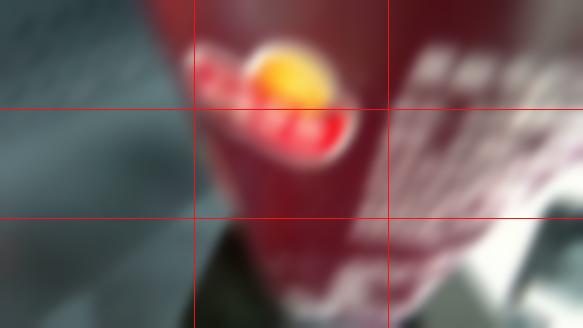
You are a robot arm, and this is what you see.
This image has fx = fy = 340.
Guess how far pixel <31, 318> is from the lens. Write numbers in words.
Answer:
two hundred seven millimetres
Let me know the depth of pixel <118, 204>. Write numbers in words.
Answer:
two hundred seventy-three millimetres
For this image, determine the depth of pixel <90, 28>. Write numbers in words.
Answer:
two hundred eighty-six millimetres
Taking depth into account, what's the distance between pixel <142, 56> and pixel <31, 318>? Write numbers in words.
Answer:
two hundred forty-seven millimetres
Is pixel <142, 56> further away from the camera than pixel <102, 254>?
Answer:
yes
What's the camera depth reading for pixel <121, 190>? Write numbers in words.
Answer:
two hundred eighty-one millimetres
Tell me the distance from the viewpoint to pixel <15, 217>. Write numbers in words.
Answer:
two hundred forty-two millimetres
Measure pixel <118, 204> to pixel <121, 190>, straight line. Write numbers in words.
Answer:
thirteen millimetres
